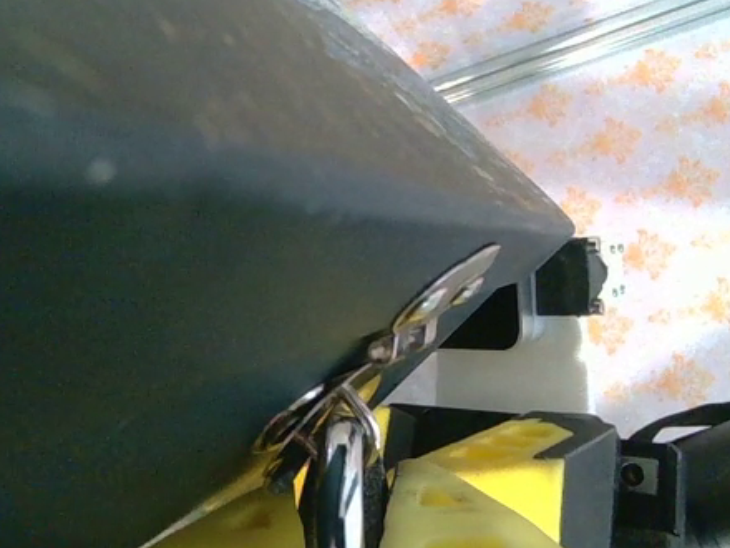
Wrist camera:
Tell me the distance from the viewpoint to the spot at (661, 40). 0.779 metres
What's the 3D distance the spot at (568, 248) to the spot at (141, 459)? 0.149 metres
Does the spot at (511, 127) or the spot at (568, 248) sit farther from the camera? the spot at (511, 127)
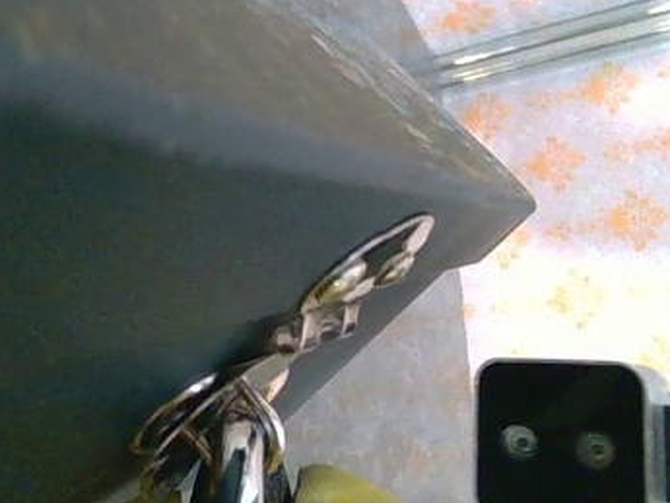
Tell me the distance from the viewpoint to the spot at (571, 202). 0.792 metres
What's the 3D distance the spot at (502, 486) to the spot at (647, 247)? 0.611 metres
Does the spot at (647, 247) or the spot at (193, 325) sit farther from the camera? the spot at (647, 247)
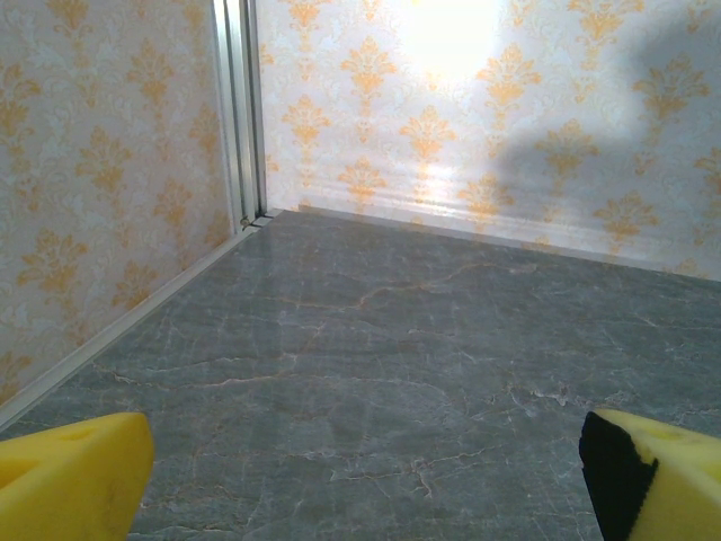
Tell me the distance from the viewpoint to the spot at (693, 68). 0.385 metres
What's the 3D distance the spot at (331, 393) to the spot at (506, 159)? 0.324 metres
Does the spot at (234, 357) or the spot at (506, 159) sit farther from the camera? the spot at (506, 159)
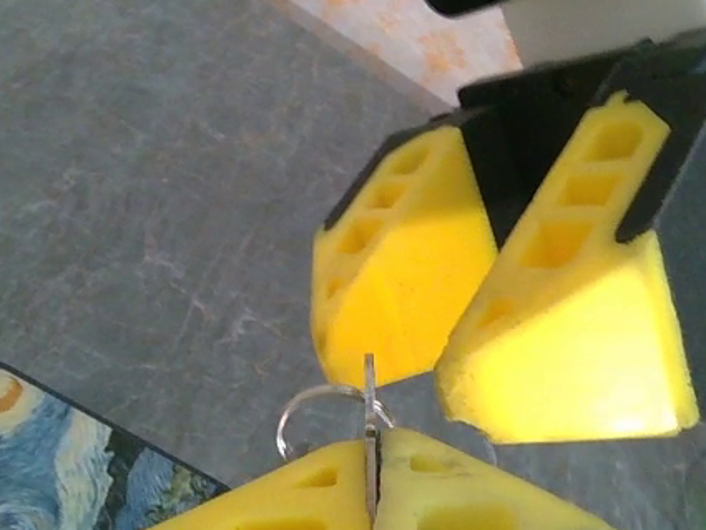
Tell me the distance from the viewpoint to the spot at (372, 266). 0.131 metres
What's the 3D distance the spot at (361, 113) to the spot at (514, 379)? 0.550 metres
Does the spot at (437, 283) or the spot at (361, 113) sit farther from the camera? the spot at (361, 113)
